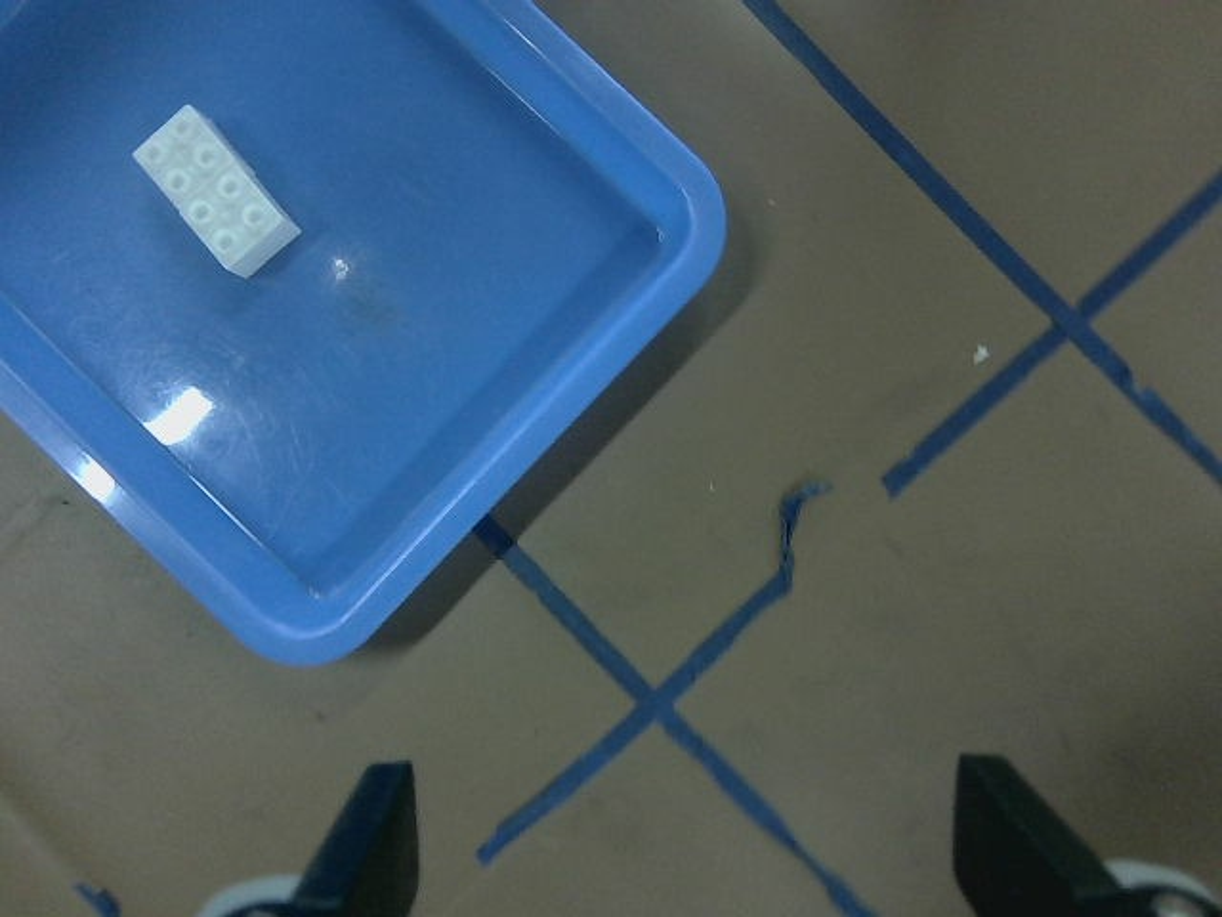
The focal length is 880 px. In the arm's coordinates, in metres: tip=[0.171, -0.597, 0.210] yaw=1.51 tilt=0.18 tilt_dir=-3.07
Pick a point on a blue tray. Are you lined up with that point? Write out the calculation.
Blue tray: at (298, 430)
Where the gripper would land: (658, 637)
Error right in the image ≈ -0.154 m
Error up in the image ≈ 0.091 m
Image right, in the arm's axes = (cos(yaw), sin(yaw)) = (cos(1.51), sin(1.51)) = (0.061, 0.998)
Image up, in the arm's axes = (-sin(yaw), cos(yaw)) = (-0.998, 0.061)
Move = error right * image right + error up * image up = -0.154 * (0.061, 0.998) + 0.091 * (-0.998, 0.061) = (-0.100, -0.148) m
Target = tip + move = (0.171, -0.597) + (-0.100, -0.148) = (0.071, -0.745) m
Length of the move = sqrt((-0.100)^2 + (-0.148)^2) = 0.179 m
Lined up (within 0.02 m)? 0.179 >= 0.02, so no
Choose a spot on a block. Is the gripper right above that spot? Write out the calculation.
Block: at (193, 163)
Where the gripper would land: (658, 637)
Error right in the image ≈ -0.189 m
Error up in the image ≈ 0.200 m
Image right, in the arm's axes = (cos(yaw), sin(yaw)) = (cos(1.51), sin(1.51)) = (0.061, 0.998)
Image up, in the arm's axes = (-sin(yaw), cos(yaw)) = (-0.998, 0.061)
Move = error right * image right + error up * image up = -0.189 * (0.061, 0.998) + 0.200 * (-0.998, 0.061) = (-0.211, -0.176) m
Target = tip + move = (0.171, -0.597) + (-0.211, -0.176) = (-0.040, -0.773) m
Length of the move = sqrt((-0.211)^2 + (-0.176)^2) = 0.275 m
Lined up (within 0.02 m)? 0.275 >= 0.02, so no
